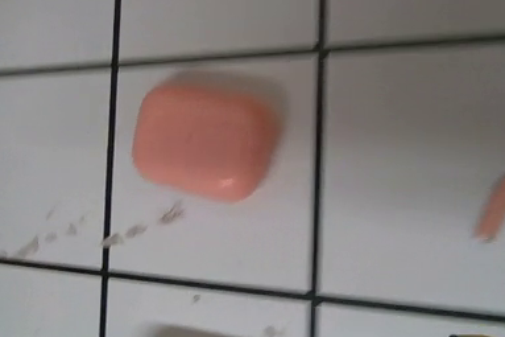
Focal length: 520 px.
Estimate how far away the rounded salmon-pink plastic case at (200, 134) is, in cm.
21.8
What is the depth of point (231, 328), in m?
0.221
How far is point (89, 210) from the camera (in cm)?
25.4
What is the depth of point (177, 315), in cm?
23.2
